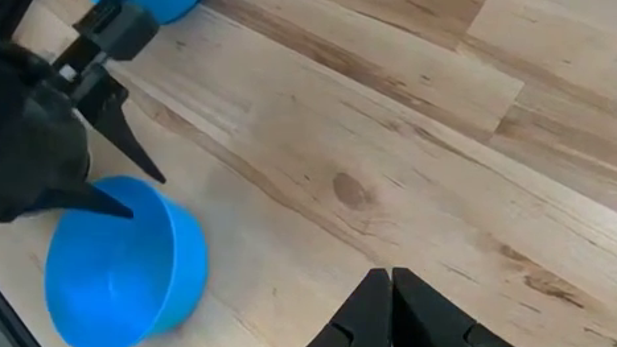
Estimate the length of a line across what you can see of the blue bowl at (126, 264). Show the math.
Physical size ≈ 12.0 cm
Edges: (45, 296), (197, 225)
Apparent size = sqrt((197 - 45)^2 + (296 - 225)^2) = 168 px
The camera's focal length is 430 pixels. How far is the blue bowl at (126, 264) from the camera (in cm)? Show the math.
Depth = focal length * physical size / apparent size = 430 * 12.0 / 168 = 30.7 cm
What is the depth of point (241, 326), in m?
0.295
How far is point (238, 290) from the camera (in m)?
0.301
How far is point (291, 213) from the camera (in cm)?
29.6
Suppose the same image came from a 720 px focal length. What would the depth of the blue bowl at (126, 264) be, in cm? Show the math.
Depth = focal length * physical size / apparent size = 720 * 12.0 / 168 = 51.4 cm
